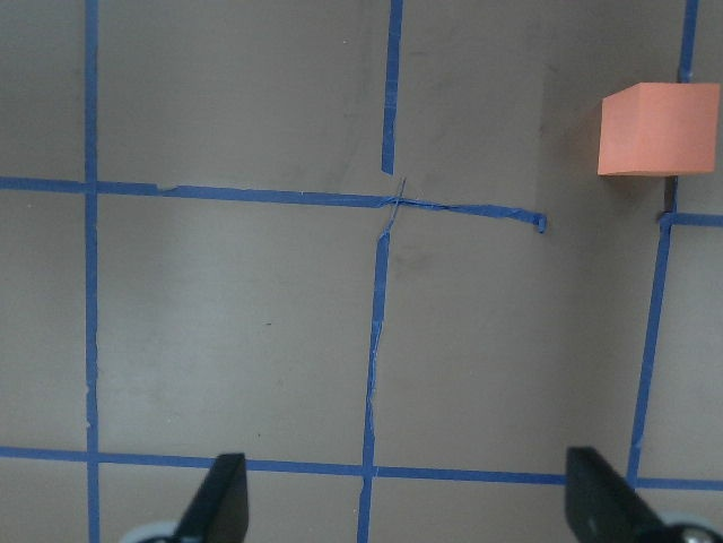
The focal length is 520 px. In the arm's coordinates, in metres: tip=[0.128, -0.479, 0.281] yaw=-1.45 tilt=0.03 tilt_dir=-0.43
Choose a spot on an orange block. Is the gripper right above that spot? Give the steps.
Orange block: pixel (659, 129)
Spot straight below the gripper: (375, 314)
Gap right in the image ~ 0.203 m
Gap up in the image ~ 0.139 m
Image right, in the arm's axes = (cos(yaw), sin(yaw)) = (cos(-1.45), sin(-1.45)) = (0.121, -0.993)
Image up, in the arm's axes = (-sin(yaw), cos(yaw)) = (0.993, 0.121)
Move = gap right * image right + gap up * image up = 0.203 * (0.121, -0.993) + 0.139 * (0.993, 0.121) = (0.163, -0.185) m
Target = tip + move = (0.128, -0.479) + (0.163, -0.185) = (0.291, -0.664) m
Distance to move = sqrt(0.163**2 + (-0.185)**2) = 0.247 m
Lined up (within 0.02 m)? 0.247 >= 0.02, so no
